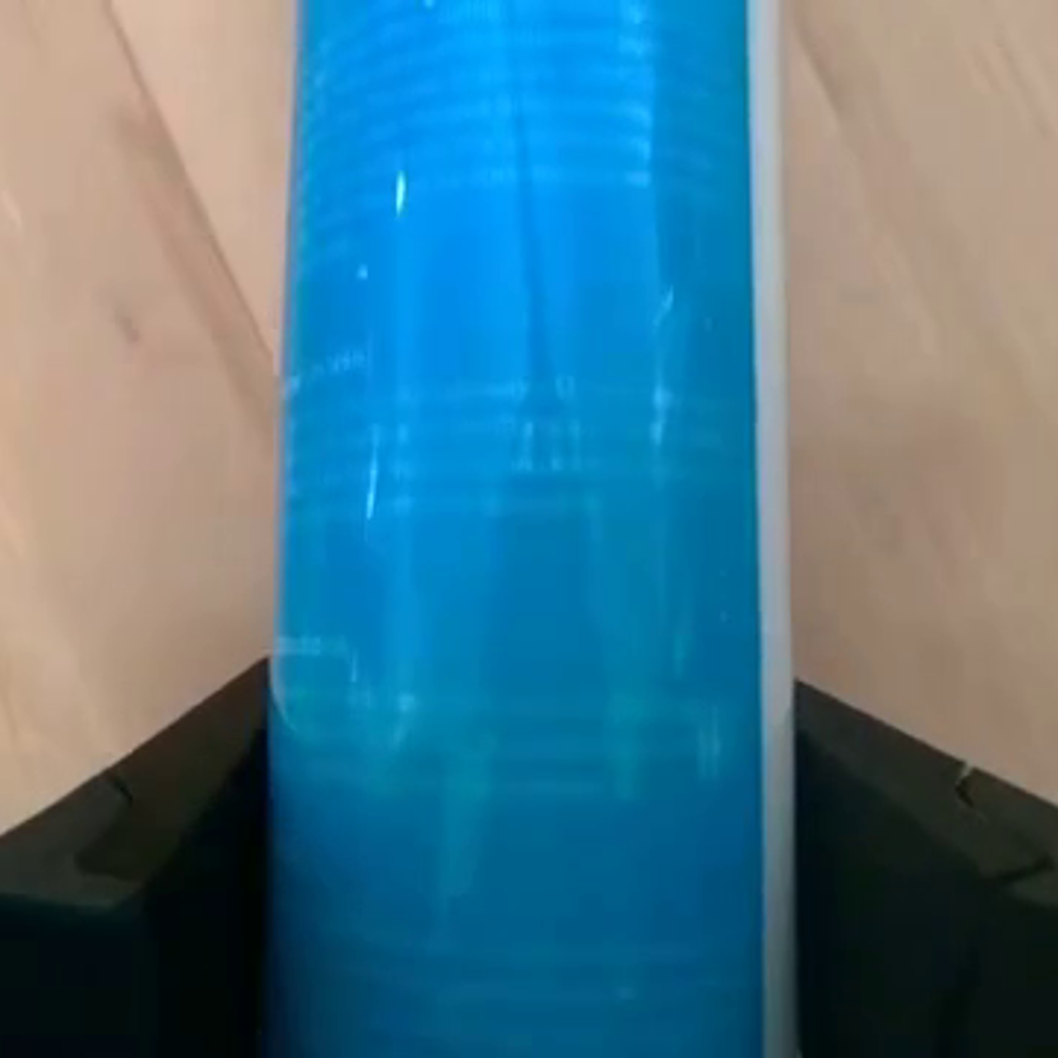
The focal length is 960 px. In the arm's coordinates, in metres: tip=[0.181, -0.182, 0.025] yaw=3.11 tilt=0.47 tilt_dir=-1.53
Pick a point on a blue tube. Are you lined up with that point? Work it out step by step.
Blue tube: at (536, 806)
Spot straight below the gripper: (509, 703)
Offset right in the picture ~ 0.001 m
Offset up in the picture ~ -0.006 m
Picture right, in the arm's axes = (cos(yaw), sin(yaw)) = (cos(3.11), sin(3.11)) = (-1.000, 0.032)
Picture up, in the arm's axes = (-sin(yaw), cos(yaw)) = (-0.032, -1.000)
Move = offset right * picture right + offset up * picture up = 0.001 * (-1.000, 0.032) + (-0.006) * (-0.032, -1.000) = (-0.001, 0.006) m
Target = tip + move = (0.181, -0.182) + (-0.001, 0.006) = (0.180, -0.176) m
Distance to move = sqrt((-0.001)**2 + 0.006**2) = 0.006 m
Lined up (within 0.02 m)? 0.006 < 0.02, so yes
